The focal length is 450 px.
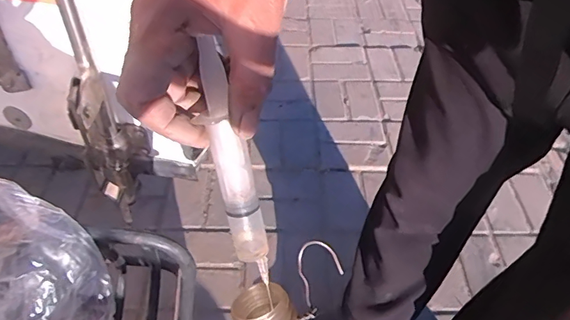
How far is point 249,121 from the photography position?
23.6 cm

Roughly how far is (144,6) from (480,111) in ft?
1.398

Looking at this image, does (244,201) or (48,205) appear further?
(48,205)

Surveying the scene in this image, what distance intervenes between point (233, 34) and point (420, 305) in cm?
70.8

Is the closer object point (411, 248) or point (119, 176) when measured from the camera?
point (411, 248)

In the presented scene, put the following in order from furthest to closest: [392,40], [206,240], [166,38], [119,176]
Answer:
[392,40] > [206,240] > [119,176] > [166,38]

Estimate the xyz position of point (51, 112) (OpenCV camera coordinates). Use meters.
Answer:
(-0.400, -0.081, 0.759)

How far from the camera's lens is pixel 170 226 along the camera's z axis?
1113 mm

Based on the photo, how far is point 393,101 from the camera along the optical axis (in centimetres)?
145.2

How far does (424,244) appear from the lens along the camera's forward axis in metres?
0.667

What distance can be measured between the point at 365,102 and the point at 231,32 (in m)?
1.340

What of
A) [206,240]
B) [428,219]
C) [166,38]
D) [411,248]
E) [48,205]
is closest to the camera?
[166,38]

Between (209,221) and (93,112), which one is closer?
(93,112)

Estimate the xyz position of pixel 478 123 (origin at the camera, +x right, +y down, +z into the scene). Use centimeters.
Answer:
(22.5, -4.3, 52.7)

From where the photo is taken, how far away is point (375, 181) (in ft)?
4.038

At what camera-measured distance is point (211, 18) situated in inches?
8.42

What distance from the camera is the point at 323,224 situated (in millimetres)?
1169

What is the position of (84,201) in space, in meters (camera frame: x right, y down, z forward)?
(-0.507, 0.105, 1.120)

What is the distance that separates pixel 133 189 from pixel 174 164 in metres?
0.108

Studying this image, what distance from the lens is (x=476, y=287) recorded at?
1043 millimetres

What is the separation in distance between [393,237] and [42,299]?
0.486 metres

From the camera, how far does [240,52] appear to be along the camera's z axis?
8.61 inches

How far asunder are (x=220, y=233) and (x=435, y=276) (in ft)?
1.723
